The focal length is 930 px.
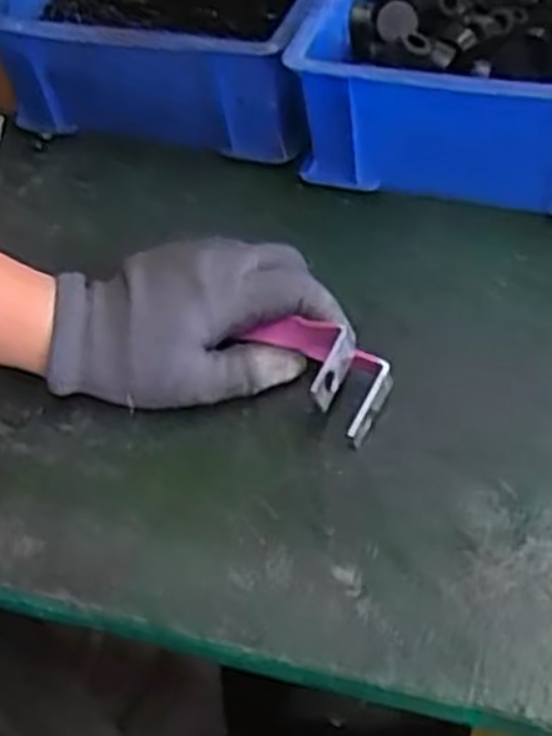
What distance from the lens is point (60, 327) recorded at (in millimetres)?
441

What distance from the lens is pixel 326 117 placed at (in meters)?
0.51

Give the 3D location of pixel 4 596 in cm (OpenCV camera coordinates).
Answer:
(-11.5, 9.7, 40.3)

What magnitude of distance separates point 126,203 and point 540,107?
0.25m

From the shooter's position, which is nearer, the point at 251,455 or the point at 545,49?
the point at 251,455

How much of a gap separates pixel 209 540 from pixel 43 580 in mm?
72

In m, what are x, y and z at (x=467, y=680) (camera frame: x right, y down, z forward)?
(0.073, 0.119, 0.352)

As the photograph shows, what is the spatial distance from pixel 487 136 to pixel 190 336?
0.19 m

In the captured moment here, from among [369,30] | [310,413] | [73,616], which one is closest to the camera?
[73,616]

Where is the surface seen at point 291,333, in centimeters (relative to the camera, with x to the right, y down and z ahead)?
(0.8, -1.6, 44.2)

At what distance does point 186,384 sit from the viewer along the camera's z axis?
17.09 inches

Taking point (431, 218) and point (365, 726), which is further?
point (365, 726)

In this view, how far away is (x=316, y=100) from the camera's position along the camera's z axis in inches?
19.82

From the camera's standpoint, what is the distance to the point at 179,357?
0.43 metres

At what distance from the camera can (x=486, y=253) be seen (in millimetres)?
496

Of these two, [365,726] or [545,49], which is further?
[365,726]

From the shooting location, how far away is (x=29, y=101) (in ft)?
2.00

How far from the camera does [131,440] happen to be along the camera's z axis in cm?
44.6

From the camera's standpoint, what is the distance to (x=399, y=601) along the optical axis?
0.38 metres

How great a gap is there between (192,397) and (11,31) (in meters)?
0.27

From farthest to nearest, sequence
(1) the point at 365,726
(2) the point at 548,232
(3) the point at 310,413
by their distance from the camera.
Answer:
(1) the point at 365,726 > (2) the point at 548,232 > (3) the point at 310,413

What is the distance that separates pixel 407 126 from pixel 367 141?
26 mm

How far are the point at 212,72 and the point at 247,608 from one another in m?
0.31
